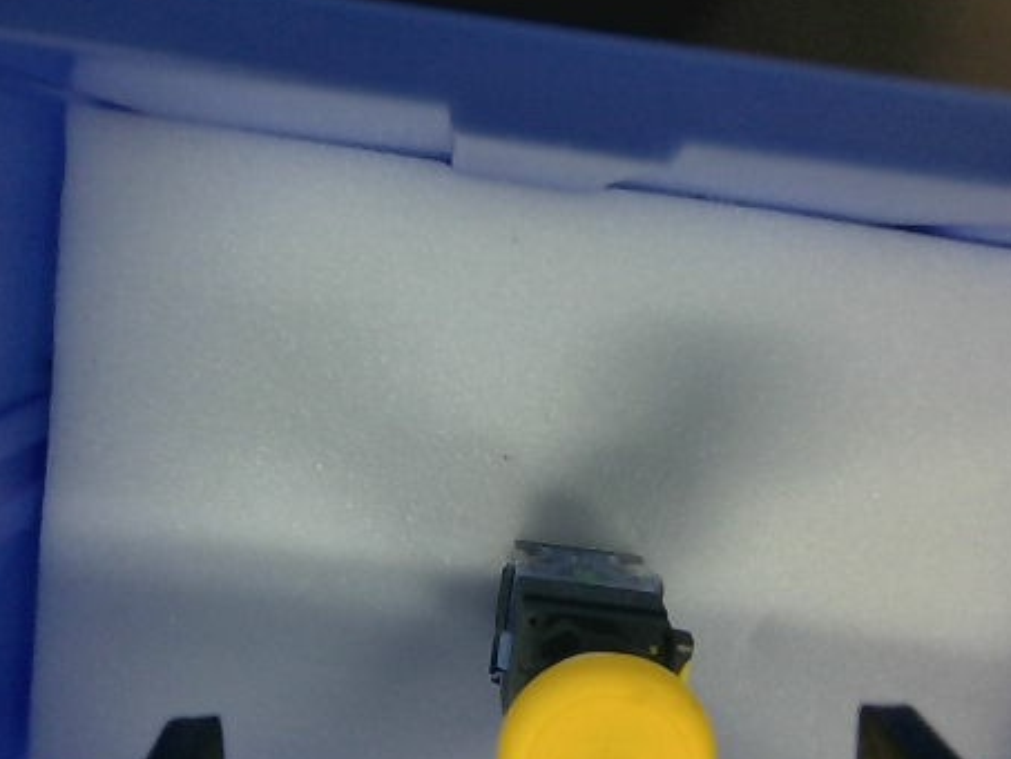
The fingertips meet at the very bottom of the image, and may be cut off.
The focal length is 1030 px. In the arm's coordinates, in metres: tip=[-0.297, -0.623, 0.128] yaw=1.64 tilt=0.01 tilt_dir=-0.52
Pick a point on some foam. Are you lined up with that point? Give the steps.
Foam: pixel (351, 371)
Going straight down, the gripper lands at: (528, 687)
Error right in the picture ~ -0.039 m
Error up in the picture ~ 0.046 m
Picture right, in the arm's axes = (cos(yaw), sin(yaw)) = (cos(1.64), sin(1.64)) = (-0.069, 0.998)
Picture up, in the arm's axes = (-sin(yaw), cos(yaw)) = (-0.998, -0.069)
Move = error right * picture right + error up * picture up = -0.039 * (-0.069, 0.998) + 0.046 * (-0.998, -0.069) = (-0.043, -0.042) m
Goal = tip + move = (-0.297, -0.623) + (-0.043, -0.042) = (-0.340, -0.665) m
Length of the move = sqrt((-0.043)**2 + (-0.042)**2) = 0.060 m
Lined up (within 0.02 m)? 0.060 >= 0.02, so no
